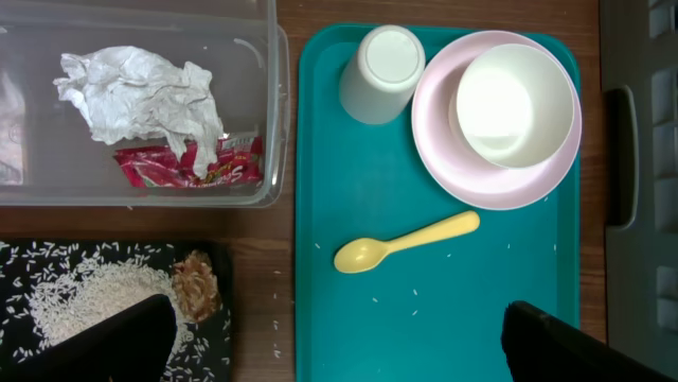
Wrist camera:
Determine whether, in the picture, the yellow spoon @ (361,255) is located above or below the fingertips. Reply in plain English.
In the picture, the yellow spoon @ (361,255) is above the fingertips.
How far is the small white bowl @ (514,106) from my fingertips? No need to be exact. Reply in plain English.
roughly 14 in
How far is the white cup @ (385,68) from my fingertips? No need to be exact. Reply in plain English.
roughly 9 in
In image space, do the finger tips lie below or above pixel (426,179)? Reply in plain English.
The finger tips appear below pixel (426,179) in the picture.
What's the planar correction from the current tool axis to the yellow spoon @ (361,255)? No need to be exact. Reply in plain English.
Go 1 in right and 5 in down.
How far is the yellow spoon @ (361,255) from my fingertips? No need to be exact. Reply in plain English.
roughly 10 in
